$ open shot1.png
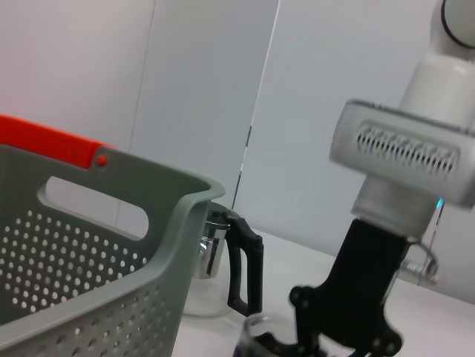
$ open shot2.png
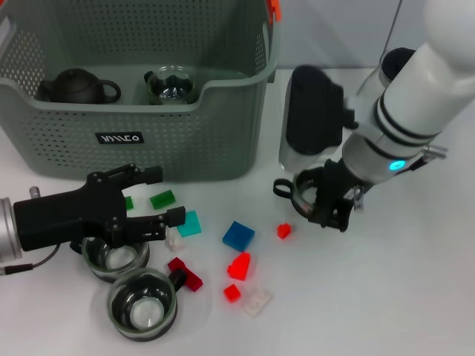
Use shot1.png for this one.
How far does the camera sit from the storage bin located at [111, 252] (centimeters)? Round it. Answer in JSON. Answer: {"result_cm": 36}
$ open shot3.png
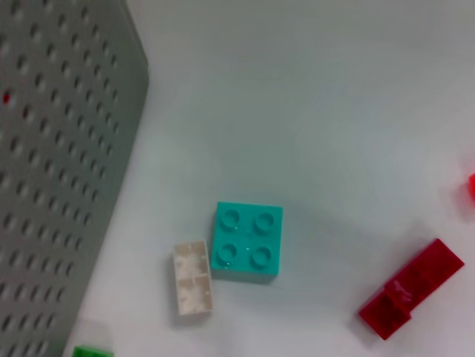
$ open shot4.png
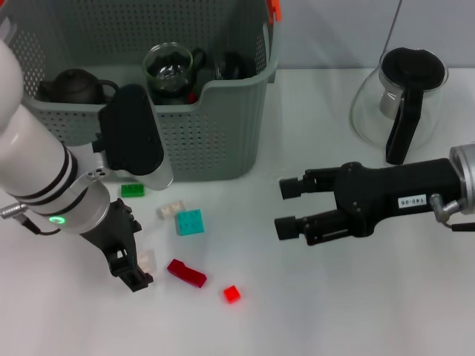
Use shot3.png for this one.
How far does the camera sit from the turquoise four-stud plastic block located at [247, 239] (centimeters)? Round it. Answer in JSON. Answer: {"result_cm": 21}
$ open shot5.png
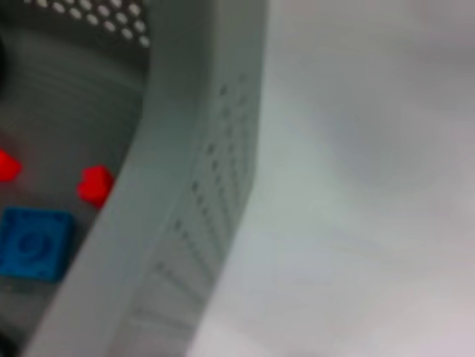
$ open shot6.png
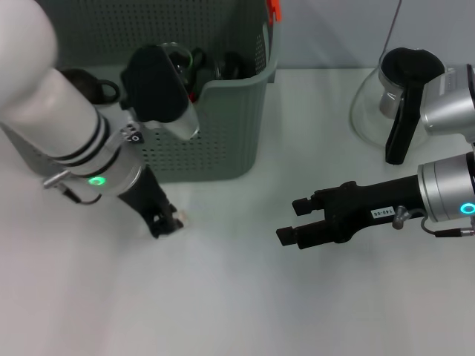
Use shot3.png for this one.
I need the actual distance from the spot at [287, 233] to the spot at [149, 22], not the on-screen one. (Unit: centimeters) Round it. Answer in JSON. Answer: {"result_cm": 14}
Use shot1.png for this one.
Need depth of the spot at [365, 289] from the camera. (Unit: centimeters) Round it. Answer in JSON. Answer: {"result_cm": 34}
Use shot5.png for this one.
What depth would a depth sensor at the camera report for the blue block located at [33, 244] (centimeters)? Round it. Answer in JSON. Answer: {"result_cm": 22}
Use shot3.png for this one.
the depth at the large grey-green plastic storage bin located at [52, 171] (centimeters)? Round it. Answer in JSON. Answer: {"result_cm": 15}
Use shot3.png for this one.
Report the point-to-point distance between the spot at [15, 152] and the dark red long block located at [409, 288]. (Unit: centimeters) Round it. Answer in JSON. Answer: {"result_cm": 16}
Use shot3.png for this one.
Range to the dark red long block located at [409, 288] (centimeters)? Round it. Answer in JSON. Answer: {"result_cm": 20}
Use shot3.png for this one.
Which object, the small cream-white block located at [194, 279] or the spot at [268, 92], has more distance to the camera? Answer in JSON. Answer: {"result": "spot at [268, 92]"}
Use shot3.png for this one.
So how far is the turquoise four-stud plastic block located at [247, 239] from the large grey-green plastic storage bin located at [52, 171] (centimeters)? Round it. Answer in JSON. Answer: {"result_cm": 9}
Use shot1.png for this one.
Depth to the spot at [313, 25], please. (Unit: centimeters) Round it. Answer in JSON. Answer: {"result_cm": 84}
